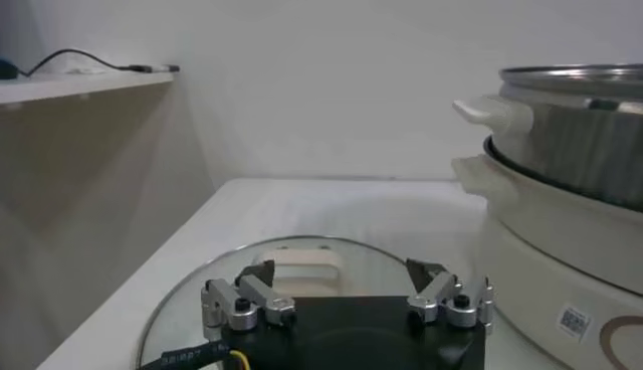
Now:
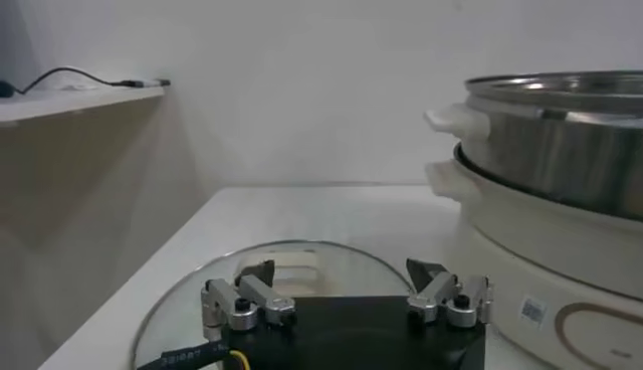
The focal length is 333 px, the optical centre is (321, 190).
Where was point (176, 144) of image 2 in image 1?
[184, 132]
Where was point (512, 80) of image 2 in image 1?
[547, 71]
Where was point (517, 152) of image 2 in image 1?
[564, 147]
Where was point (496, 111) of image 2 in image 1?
[540, 101]
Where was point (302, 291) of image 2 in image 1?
[318, 289]
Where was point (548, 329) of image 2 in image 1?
[591, 343]
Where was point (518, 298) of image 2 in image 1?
[557, 306]
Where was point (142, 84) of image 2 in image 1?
[150, 70]
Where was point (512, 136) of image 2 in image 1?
[559, 129]
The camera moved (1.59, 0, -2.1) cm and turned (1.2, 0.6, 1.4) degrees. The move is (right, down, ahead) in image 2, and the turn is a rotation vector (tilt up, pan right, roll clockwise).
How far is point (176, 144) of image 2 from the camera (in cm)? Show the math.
Match in image 1: (184, 132)
Lens distortion: small
Without the rotation = (184, 132) rotated by (-1.2, -0.6, -1.4) degrees = (179, 142)
Shift in x = 179 - 176 = 3 px, too small to triangulate
Depth by eye ≈ 69.4 cm
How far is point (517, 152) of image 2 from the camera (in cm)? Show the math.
Match in image 1: (564, 147)
Lens distortion: small
Without the rotation = (564, 147) rotated by (-1.2, -0.6, -1.4) degrees = (557, 149)
Shift in x = 557 - 517 = 40 px
Pixels from centre = 557 - 321 = 236 px
Depth = (focal length * move right - pixels from centre * move ahead) / shift = (333 * 1.59 - 236 * (-2.1)) / 40 = (529.47 - (-495.6)) / 40 = 1025.07 / 40 = 25.6 cm
